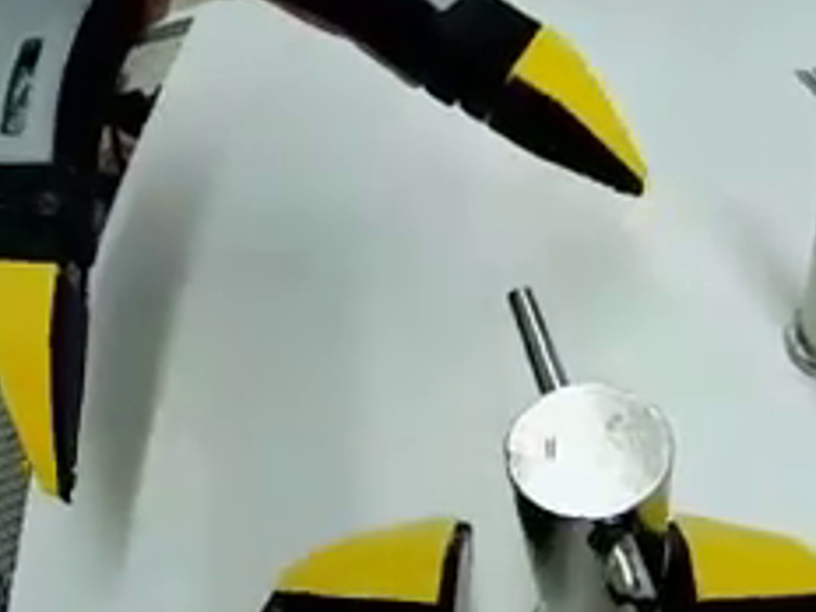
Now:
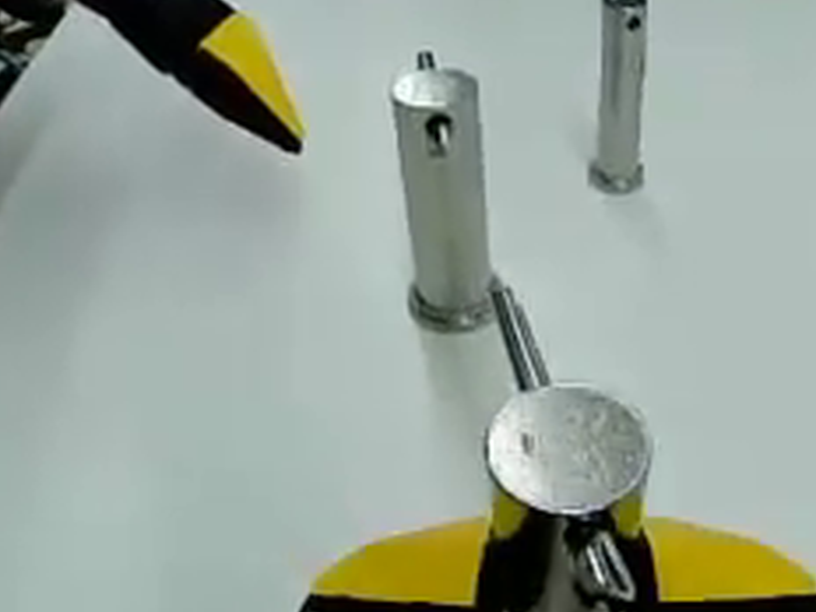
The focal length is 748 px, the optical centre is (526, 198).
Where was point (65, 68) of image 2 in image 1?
[215, 91]
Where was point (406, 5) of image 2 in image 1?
[607, 10]
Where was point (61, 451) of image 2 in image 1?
hidden
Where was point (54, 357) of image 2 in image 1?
[342, 473]
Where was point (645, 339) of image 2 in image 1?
out of view
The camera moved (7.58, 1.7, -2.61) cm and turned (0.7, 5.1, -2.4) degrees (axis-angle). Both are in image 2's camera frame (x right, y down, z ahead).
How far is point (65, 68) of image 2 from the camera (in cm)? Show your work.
Same point in image 1: (215, 91)
Lens distortion: too large to triangulate
Depth ~ 35.1 cm
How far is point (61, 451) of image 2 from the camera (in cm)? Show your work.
Same point in image 1: hidden, so can't triangulate
Depth ~ 15.1 cm
